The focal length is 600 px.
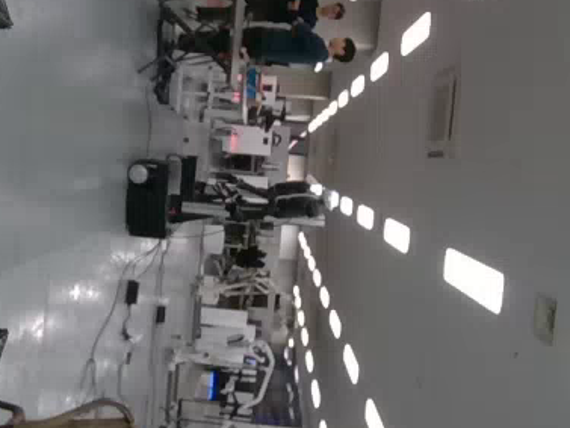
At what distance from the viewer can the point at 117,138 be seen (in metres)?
4.029

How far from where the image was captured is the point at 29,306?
2741 mm

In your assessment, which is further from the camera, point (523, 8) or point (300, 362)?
point (300, 362)

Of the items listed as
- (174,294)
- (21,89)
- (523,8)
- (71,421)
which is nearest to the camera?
(71,421)

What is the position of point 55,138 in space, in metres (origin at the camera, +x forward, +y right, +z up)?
(2.855, -1.151, 0.378)

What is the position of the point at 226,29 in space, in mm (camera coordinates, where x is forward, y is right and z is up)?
(5170, -524, 1642)

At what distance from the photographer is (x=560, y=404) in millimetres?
3349

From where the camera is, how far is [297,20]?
5676 millimetres

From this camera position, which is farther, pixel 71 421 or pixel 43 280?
pixel 43 280

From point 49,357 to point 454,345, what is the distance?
3.205 metres

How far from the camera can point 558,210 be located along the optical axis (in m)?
3.479

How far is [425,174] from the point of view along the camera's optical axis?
6.034 metres

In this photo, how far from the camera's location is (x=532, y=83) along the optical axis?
389.0 centimetres

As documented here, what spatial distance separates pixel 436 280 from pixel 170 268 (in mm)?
2931

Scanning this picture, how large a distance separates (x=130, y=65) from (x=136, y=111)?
411mm

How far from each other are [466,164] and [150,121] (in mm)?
2653

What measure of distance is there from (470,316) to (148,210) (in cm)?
254.3

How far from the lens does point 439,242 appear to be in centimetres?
550.1

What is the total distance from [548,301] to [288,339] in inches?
244.16

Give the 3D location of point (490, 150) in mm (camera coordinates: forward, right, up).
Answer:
(4503, 1490, 472)

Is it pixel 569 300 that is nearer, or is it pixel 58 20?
pixel 58 20

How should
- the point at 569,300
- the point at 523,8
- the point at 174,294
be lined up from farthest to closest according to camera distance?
1. the point at 174,294
2. the point at 523,8
3. the point at 569,300

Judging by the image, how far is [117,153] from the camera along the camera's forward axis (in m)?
4.068
